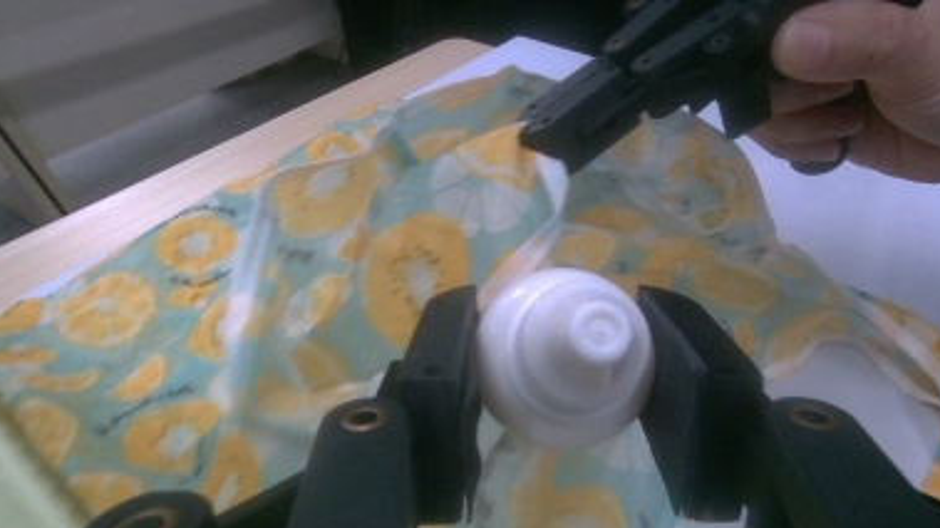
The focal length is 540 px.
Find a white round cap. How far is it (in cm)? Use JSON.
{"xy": [561, 330], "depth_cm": 8.1}
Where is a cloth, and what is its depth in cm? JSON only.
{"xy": [164, 375], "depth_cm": 27.7}
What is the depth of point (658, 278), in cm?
29.4
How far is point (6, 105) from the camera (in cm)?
112.1
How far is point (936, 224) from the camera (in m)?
0.38
